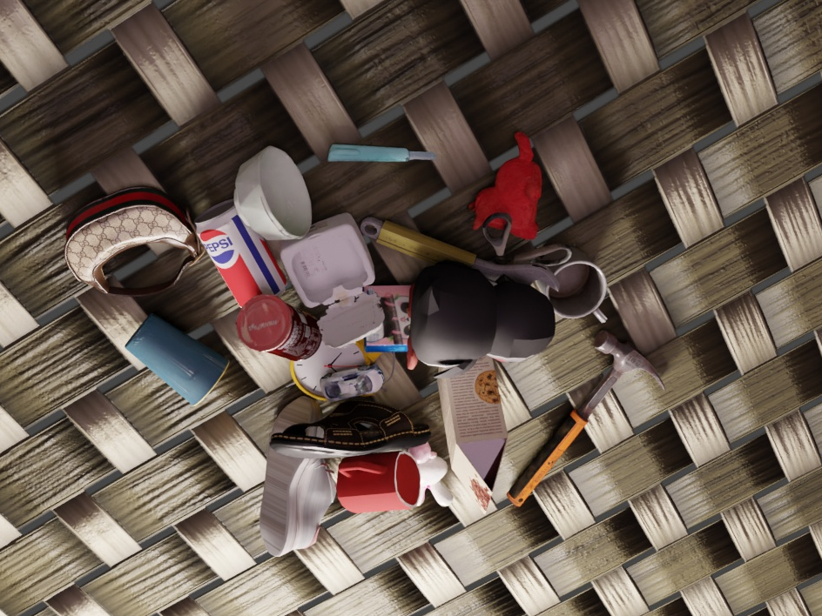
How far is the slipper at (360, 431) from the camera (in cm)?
110.2
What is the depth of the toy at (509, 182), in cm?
102.9
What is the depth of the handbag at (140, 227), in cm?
101.9
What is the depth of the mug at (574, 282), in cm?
110.5
